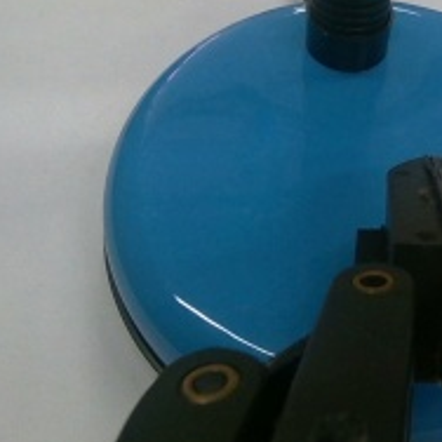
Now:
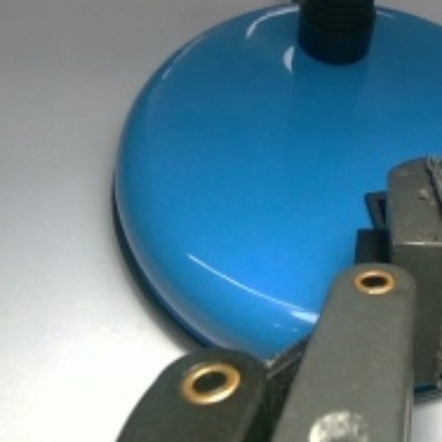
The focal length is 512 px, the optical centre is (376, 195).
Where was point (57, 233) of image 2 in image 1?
[46, 270]
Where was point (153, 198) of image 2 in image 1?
[143, 234]
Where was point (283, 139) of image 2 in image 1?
[289, 161]
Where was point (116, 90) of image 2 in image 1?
[114, 105]
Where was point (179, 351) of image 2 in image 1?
hidden
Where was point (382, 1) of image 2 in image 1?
out of view
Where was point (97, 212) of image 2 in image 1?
[90, 245]
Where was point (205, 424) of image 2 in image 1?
on the gripper
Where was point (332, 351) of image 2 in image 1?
on the gripper
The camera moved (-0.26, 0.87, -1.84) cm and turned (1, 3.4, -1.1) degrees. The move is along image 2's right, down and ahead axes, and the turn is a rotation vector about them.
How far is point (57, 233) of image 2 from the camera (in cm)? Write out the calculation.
Match in image 1: (46, 270)
Lens distortion: small
With the camera's turn undone = (46, 270) rotated by (-1, -3.4, 1.1) degrees = (-1, 276)
Shift in x = -1 - 57 = -58 px
Pixels from centre = -1 - 376 = -377 px
Depth = (focal length · move right - pixels from centre · move ahead) / shift = (512 · (-0.26) - (-377) · (-1.84)) / (-58) = (-133.12 - 693.68) / (-58) = -826.8 / (-58) = 14.3 cm
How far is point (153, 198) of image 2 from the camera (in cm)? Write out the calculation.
Match in image 1: (143, 234)
Lens distortion: small
With the camera's turn undone = (143, 234) rotated by (-1, -3.4, 1.1) degrees = (104, 239)
Shift in x = 104 - 153 = -49 px
Pixels from centre = 104 - 376 = -272 px
Depth = (focal length · move right - pixels from centre · move ahead) / shift = (512 · (-0.26) - (-272) · (-1.84)) / (-49) = (-133.12 - 500.48) / (-49) = -633.6 / (-49) = 12.9 cm
